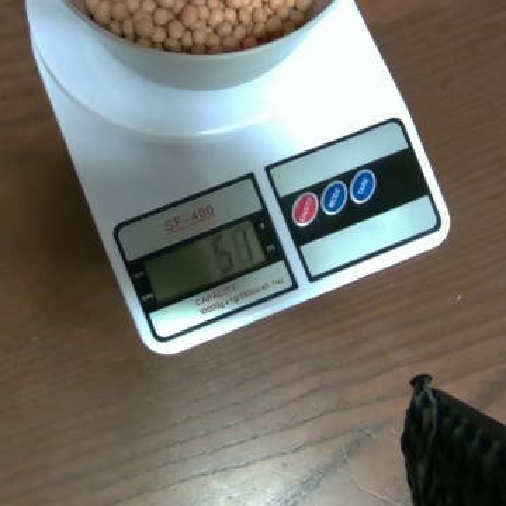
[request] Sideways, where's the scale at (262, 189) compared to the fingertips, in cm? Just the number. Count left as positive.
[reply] -3.1
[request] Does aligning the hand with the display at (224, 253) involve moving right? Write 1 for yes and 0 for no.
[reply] 1
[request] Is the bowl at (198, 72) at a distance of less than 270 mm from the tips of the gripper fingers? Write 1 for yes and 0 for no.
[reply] 1
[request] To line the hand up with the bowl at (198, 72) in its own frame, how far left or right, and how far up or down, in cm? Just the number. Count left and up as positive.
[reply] [-0.2, 5.8]
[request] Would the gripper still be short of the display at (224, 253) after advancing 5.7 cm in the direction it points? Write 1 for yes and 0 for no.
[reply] 1
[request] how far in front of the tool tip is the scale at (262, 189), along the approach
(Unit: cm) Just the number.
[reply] 12.8
